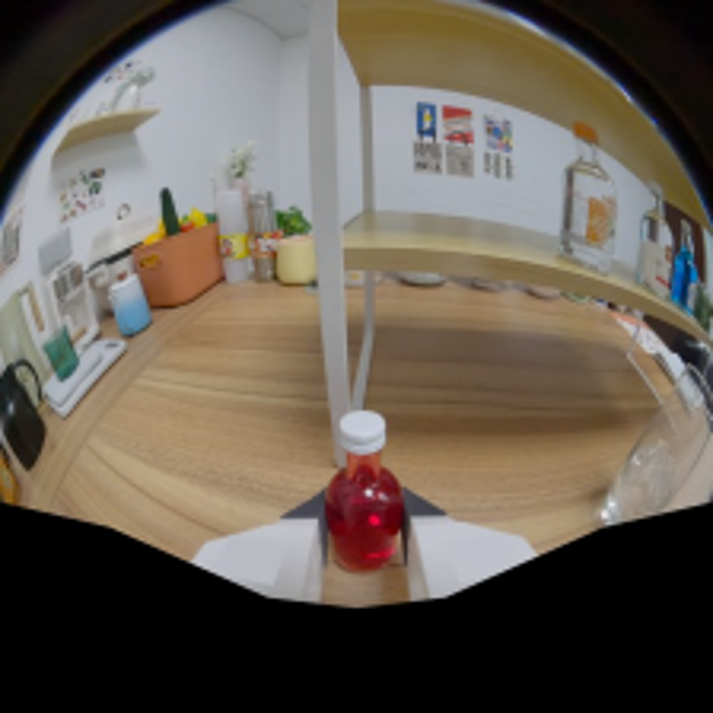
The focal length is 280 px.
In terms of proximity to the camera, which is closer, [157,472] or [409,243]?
[409,243]

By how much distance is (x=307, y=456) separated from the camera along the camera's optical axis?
0.21 m

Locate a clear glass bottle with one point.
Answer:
[590, 205]

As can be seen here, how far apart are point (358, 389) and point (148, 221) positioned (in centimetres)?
66.2

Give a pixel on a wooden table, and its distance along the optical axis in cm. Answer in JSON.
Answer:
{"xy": [479, 415], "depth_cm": 23.8}

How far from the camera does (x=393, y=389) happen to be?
27.4 centimetres

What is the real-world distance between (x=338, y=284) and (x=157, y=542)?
0.22 m

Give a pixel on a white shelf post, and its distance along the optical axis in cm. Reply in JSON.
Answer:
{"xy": [338, 224], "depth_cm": 10.1}

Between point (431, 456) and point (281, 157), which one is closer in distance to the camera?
point (431, 456)

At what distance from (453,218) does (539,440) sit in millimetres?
232

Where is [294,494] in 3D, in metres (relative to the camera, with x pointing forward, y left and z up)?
(0.179, 0.045, -0.098)

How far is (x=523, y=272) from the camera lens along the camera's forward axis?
0.10 meters

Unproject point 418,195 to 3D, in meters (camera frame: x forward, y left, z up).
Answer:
(1.580, -0.408, 1.077)

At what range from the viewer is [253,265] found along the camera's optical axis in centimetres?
55.5

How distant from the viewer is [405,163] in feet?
4.81

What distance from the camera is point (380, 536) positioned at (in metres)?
0.10

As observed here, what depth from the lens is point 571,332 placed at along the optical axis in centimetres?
37.3

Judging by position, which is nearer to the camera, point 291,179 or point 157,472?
point 157,472

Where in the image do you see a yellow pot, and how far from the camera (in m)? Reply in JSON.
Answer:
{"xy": [294, 256], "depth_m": 0.496}

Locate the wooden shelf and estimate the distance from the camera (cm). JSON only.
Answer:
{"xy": [479, 246], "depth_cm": 11.5}

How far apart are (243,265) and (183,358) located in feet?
1.00

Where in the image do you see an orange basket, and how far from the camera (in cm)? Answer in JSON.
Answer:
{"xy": [179, 262], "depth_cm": 44.0}

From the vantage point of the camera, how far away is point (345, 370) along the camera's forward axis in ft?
0.47
